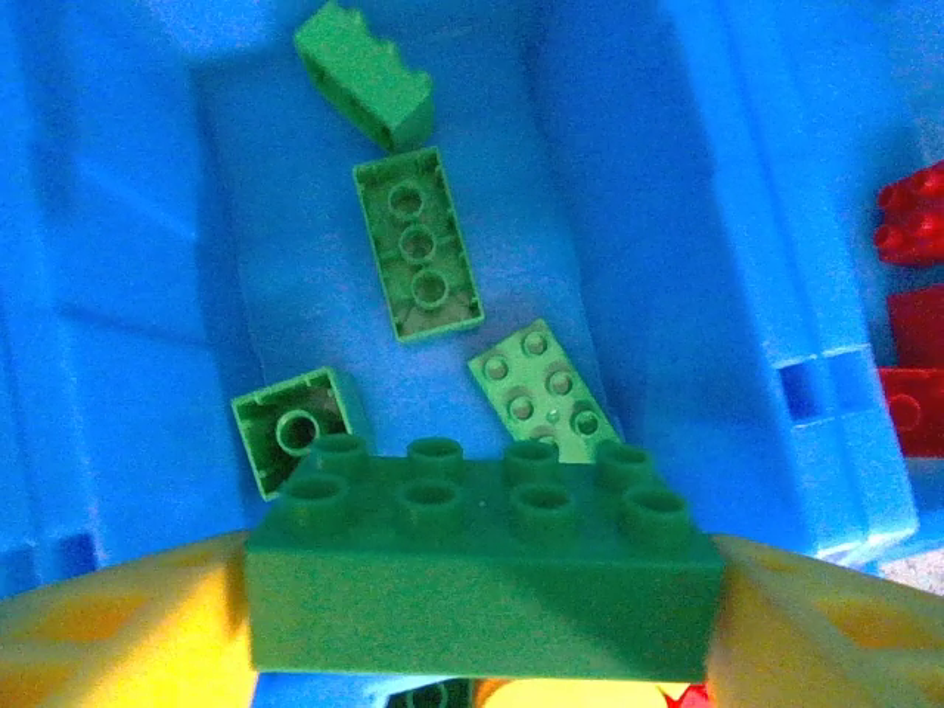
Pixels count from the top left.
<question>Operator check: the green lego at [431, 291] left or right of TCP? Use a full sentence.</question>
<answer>The green lego at [431, 291] lies to the gripper's left.</answer>
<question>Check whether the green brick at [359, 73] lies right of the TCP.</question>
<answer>no</answer>
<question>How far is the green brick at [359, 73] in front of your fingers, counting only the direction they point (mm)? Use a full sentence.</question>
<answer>In the gripper's forward direction, the gap from the tips to the green brick at [359, 73] measures 148 mm.</answer>
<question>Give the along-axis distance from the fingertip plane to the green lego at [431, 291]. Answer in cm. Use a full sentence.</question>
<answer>The fingertips would draw level with the green lego at [431, 291] after a forward move of 12.4 cm.</answer>
